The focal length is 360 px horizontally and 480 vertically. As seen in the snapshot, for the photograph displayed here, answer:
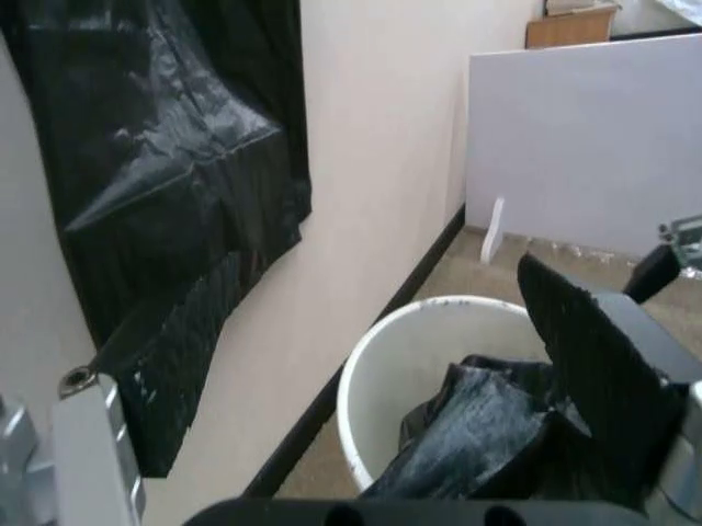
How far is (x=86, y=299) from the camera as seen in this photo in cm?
24.6

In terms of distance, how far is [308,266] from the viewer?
61.1 centimetres

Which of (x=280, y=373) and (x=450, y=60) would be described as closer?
(x=280, y=373)

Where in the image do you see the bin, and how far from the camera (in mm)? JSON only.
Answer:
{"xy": [422, 367], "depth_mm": 469}

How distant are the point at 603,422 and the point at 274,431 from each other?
0.569 meters

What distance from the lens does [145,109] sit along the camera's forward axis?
0.973 ft

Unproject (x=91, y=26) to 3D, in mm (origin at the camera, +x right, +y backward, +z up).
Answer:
(-183, -248, 126)

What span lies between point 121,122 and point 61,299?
0.146 m

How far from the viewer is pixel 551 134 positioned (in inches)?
39.21

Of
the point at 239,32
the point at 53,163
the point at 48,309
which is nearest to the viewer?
the point at 53,163

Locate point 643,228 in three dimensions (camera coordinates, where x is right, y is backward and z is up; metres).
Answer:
(0.779, -0.937, 0.072)

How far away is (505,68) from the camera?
1.014 m

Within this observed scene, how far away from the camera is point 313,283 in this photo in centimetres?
62.8

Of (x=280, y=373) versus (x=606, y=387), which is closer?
(x=606, y=387)

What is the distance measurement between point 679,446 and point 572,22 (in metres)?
2.012

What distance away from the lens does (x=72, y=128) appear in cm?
23.7

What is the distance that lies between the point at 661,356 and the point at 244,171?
15.79 inches

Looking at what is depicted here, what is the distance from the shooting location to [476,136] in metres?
1.125
